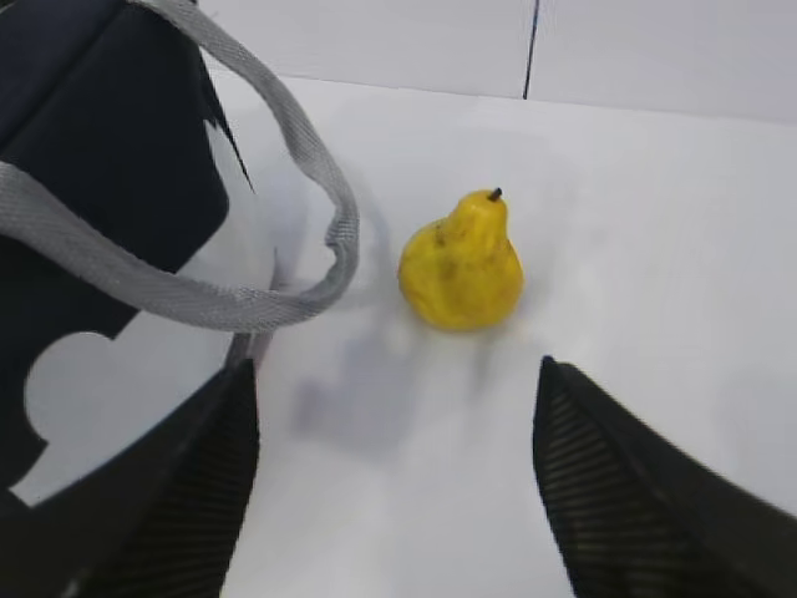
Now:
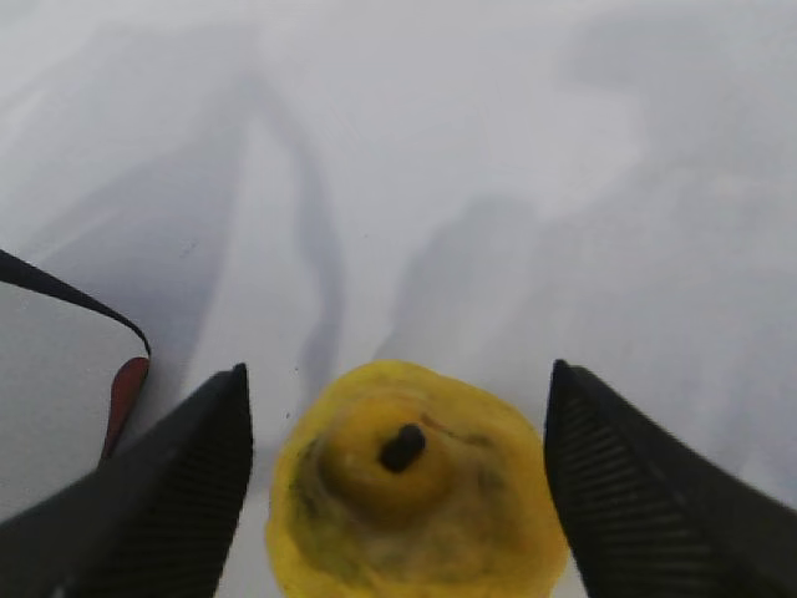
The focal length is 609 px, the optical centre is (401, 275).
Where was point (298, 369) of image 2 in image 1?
[368, 259]
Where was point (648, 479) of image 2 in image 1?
on the gripper
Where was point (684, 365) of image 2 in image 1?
[553, 247]
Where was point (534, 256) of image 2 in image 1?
hidden
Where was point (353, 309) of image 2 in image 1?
[393, 235]
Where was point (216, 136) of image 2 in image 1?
[282, 161]
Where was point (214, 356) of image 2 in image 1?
[313, 257]
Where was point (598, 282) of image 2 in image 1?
[513, 222]
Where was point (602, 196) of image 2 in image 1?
[510, 192]
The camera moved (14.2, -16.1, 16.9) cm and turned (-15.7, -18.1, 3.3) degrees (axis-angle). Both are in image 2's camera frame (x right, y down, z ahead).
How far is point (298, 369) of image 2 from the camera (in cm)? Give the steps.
Match in image 1: (368, 259)
Lens distortion: small
Without the rotation = (368, 259) rotated by (15.7, 18.1, -3.3) degrees = (562, 78)
Shift in y = 78 - 369 = -291 px
Pixels from centre = 78 - 275 = -197 px
Depth = (focal length × move down - pixels from centre × move ahead) / shift = (609 × (-16.1) - (-197) × 16.9) / (-291) = (-9804.9 - (-3329.3)) / (-291) = -6475.6 / (-291) = 22.3 cm
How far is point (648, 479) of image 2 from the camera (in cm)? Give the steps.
Match in image 1: it moves with the camera, so can't triangulate
Depth ≈ 7.9 cm
